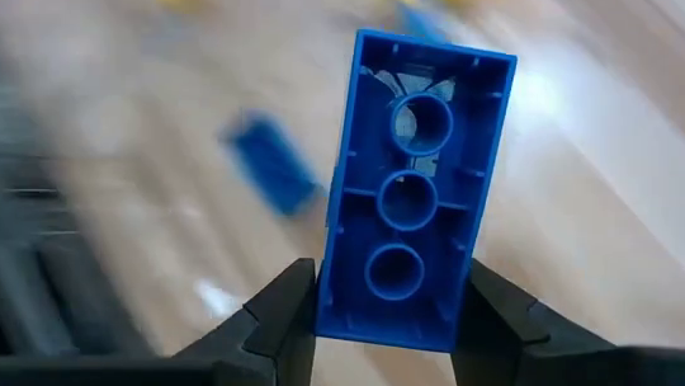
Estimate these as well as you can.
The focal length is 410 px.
Give the depth of the point at (x=548, y=62) relative to the camera.
Around 24.0cm.

How far away does the point at (x=475, y=379) sit from the point where this was shot?
Around 7.3cm.

Say the depth of the long blue block located at (x=415, y=189).
Around 8.3cm.

Depth to the point at (x=379, y=172), please.
Around 8.4cm.

